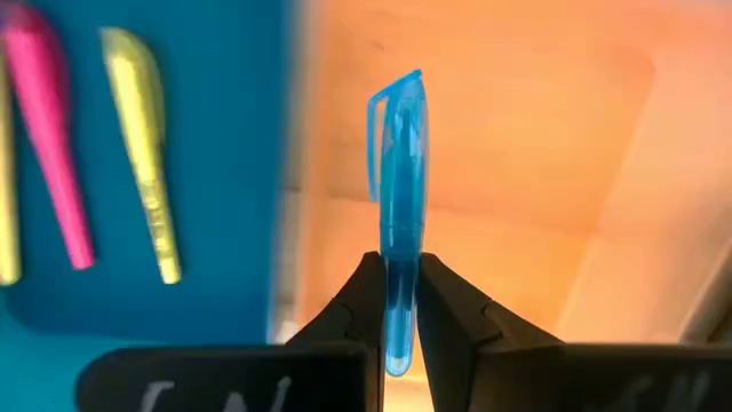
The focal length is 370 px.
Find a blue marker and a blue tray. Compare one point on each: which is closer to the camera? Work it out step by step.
Blue marker: at (398, 229), depth ~ 9.8 cm
Blue tray: at (223, 172), depth ~ 20.5 cm
Comparison: 9.8 < 20.5
Closer: blue marker
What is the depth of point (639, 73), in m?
0.194
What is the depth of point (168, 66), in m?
0.182
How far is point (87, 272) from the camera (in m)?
0.225
